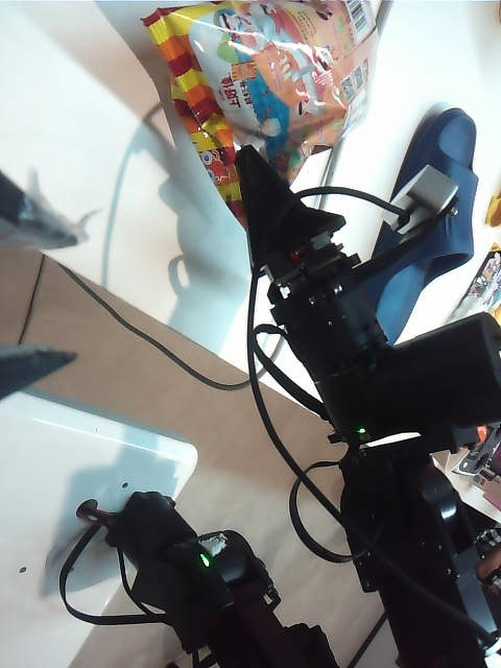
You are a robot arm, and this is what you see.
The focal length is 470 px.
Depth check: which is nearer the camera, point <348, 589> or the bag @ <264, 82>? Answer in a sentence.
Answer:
It's the bag @ <264, 82>.
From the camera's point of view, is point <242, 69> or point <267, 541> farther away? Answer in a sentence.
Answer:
Point <267, 541> is further away.
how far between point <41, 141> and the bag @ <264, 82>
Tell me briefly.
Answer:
Best guess: 130mm.
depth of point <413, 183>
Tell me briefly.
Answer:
288mm or so.
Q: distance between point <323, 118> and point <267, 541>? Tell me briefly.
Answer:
Close to 2342mm.
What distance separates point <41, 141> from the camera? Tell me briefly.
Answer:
Maybe 271mm.
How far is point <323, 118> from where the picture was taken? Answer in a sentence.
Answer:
The camera is 280mm from point <323, 118>.
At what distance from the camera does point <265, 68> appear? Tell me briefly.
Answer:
Somewhere near 253mm.
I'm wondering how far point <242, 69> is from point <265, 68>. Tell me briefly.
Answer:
Roughly 12mm.
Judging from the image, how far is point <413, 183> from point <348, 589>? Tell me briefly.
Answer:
Approximately 3622mm.
